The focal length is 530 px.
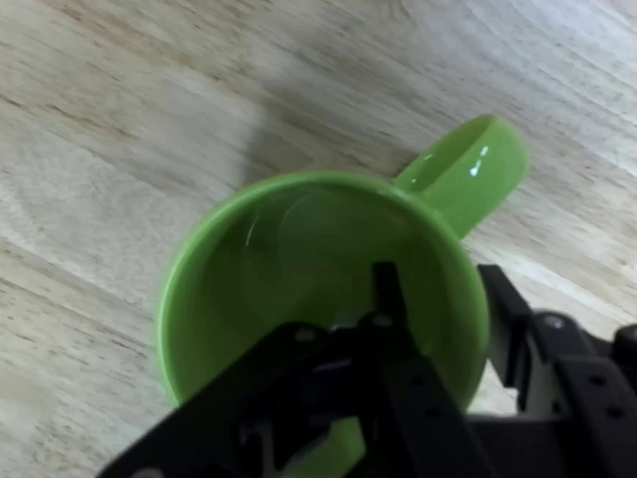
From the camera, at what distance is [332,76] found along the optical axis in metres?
0.216

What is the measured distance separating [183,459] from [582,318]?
0.654 ft

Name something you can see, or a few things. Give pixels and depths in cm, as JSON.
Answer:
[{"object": "handle", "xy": [481, 172], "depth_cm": 16.2}, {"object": "green mug", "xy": [311, 259], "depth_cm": 20.7}]

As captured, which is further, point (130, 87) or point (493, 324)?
point (130, 87)

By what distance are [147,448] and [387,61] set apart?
0.173m

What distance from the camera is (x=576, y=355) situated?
10.8cm

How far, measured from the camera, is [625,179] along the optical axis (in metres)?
0.218

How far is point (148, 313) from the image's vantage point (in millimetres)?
239

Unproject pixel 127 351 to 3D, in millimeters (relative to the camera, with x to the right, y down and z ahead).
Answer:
(-85, 50, 242)

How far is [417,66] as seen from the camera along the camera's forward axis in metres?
0.213

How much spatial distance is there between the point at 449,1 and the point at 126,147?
0.471 feet

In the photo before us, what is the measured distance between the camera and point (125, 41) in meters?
0.217

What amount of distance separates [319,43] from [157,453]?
6.75 inches

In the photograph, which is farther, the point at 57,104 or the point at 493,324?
the point at 57,104

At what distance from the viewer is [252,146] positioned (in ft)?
0.729

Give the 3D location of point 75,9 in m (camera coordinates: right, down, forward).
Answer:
(-0.096, -0.091, 0.215)

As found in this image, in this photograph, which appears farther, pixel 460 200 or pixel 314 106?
pixel 314 106

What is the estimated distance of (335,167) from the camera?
0.222 metres
